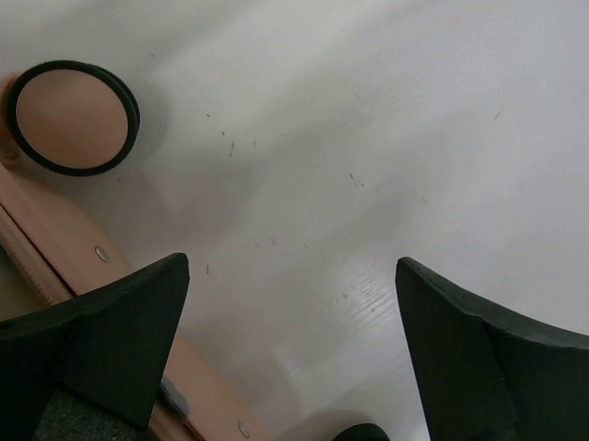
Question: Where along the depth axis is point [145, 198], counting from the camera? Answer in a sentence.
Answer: Measured from the camera, point [145, 198] is 232 millimetres away.

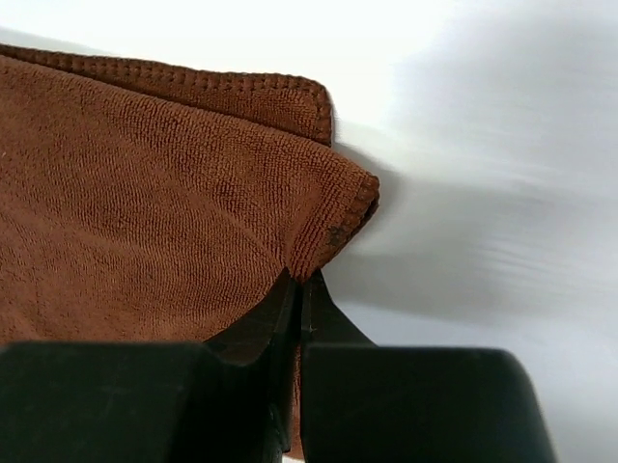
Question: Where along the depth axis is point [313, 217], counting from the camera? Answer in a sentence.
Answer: Measured from the camera, point [313, 217] is 130 millimetres away.

